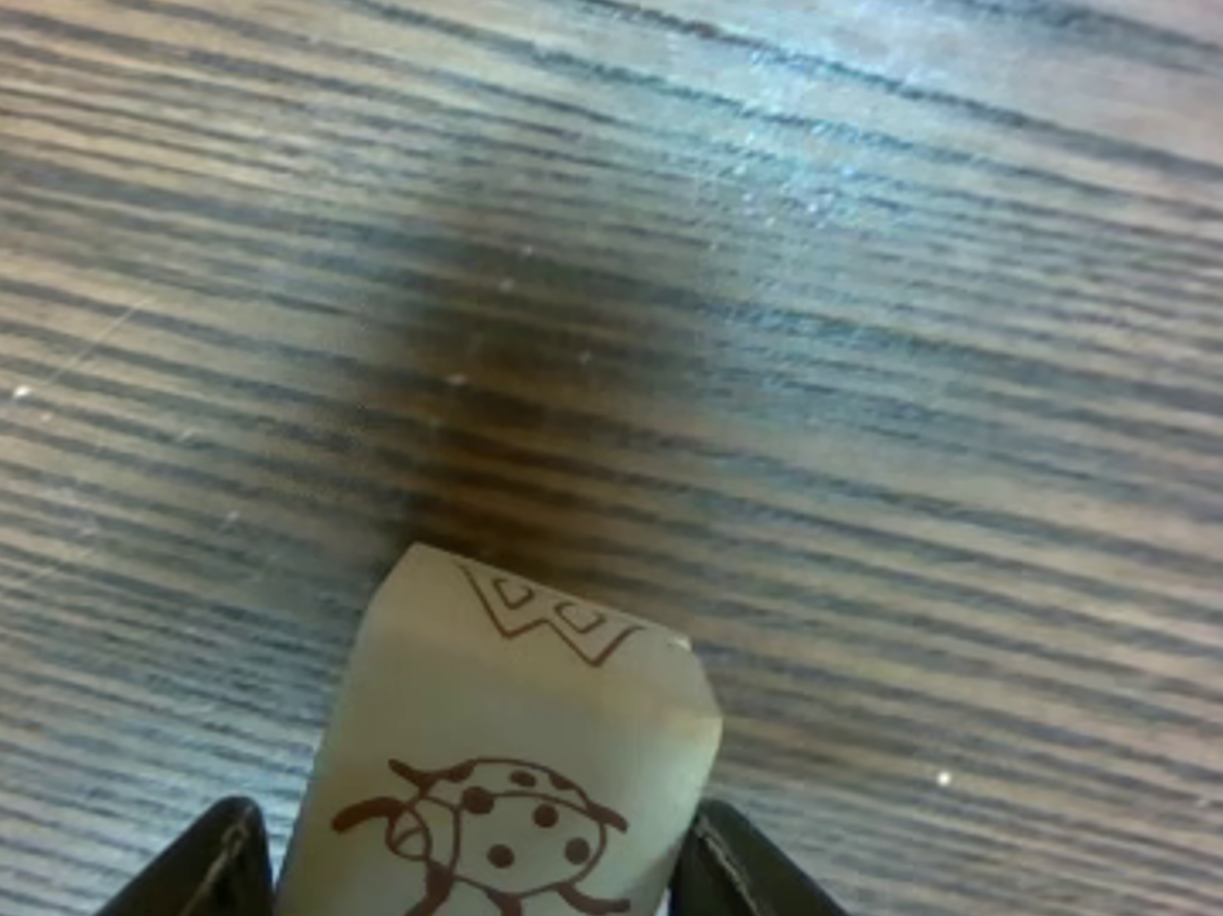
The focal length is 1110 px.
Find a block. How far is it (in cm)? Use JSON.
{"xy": [519, 750], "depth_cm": 8.8}
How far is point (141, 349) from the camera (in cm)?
11.8
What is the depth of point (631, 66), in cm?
11.0
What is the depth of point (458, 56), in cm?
11.2
